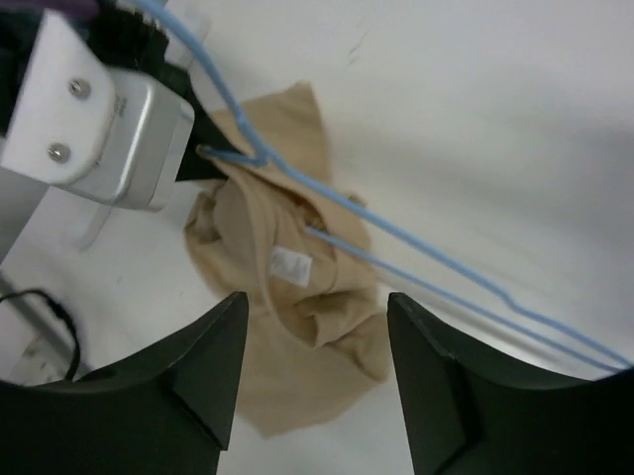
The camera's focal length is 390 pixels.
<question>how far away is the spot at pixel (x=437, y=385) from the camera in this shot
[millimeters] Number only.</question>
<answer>85</answer>
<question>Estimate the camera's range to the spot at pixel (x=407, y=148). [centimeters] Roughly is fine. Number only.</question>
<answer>39</answer>
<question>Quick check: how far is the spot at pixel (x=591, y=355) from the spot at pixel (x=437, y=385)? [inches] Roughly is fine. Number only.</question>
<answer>11</answer>
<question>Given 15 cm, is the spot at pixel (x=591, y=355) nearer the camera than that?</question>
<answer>no</answer>
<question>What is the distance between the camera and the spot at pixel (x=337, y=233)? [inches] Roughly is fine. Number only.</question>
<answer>12</answer>
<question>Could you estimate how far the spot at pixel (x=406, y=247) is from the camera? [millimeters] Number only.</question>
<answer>367</answer>
